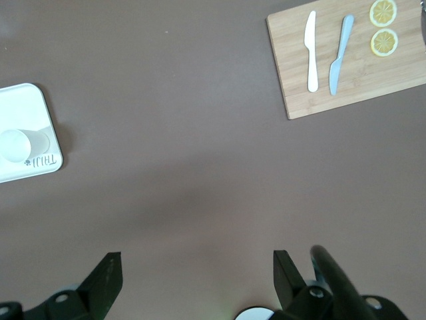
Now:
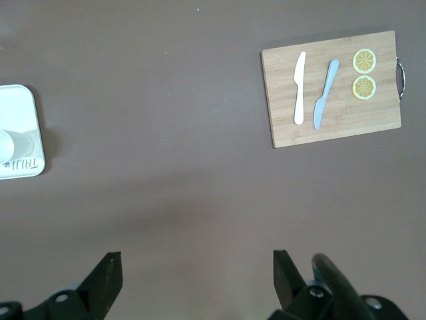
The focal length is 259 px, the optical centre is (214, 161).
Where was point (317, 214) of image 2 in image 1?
[340, 184]
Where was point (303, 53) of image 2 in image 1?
[313, 12]
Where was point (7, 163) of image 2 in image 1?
[28, 161]
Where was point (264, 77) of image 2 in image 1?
[272, 44]
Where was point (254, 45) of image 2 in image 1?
[258, 11]
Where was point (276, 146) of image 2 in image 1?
[291, 117]
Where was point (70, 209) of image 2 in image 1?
[91, 200]
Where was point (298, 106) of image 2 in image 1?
[311, 72]
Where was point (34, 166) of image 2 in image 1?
[53, 162]
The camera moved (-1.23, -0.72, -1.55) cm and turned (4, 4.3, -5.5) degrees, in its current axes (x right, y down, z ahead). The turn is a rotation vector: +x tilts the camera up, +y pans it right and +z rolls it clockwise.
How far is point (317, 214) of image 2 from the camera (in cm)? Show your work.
Match in image 1: (340, 184)
Lens distortion: small
Without the rotation = (340, 184) rotated by (-4, -4.3, 5.5) degrees = (314, 212)
Shift in x = 314 - 317 = -3 px, too small to triangulate
Estimated depth: about 68.0 cm
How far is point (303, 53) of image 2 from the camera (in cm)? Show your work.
Match in image 1: (313, 12)
Lens distortion: small
Without the rotation = (313, 12) rotated by (-4, -4.3, 5.5) degrees = (300, 47)
Shift in y = 47 - 53 = -6 px, too small to triangulate
Estimated depth: about 63.1 cm
